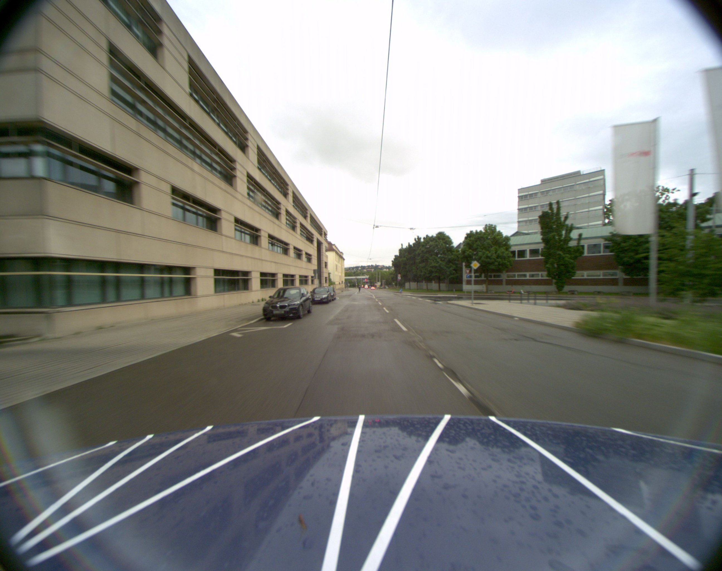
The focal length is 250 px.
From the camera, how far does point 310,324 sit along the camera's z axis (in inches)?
446

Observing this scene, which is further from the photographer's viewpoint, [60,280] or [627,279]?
[627,279]

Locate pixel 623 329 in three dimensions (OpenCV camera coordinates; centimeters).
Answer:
(694, 111, 674)

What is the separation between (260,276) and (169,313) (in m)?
11.7

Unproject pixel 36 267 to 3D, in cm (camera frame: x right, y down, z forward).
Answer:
(-1092, -69, 849)

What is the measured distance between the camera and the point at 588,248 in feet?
120

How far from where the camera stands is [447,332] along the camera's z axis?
8.17 meters

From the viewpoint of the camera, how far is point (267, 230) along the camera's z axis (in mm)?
26518

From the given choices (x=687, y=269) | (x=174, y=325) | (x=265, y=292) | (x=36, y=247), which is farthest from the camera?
(x=265, y=292)

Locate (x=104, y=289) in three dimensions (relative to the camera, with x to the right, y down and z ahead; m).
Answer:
(-10.47, 0.04, 10.28)

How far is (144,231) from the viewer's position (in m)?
11.5

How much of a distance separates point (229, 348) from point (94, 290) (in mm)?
7542

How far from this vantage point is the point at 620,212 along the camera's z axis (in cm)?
1037

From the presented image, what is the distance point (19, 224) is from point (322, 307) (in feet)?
47.0

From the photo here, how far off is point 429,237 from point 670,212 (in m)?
32.5

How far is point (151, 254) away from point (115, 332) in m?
4.07

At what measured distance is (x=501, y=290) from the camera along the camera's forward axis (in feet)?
148

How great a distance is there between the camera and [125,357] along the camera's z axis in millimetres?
6474

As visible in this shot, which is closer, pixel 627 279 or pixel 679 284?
pixel 679 284

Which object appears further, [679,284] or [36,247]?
[679,284]

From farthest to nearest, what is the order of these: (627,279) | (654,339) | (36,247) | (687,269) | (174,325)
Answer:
(627,279), (687,269), (174,325), (36,247), (654,339)

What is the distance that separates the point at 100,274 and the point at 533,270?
49.7 meters

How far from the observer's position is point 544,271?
133 ft
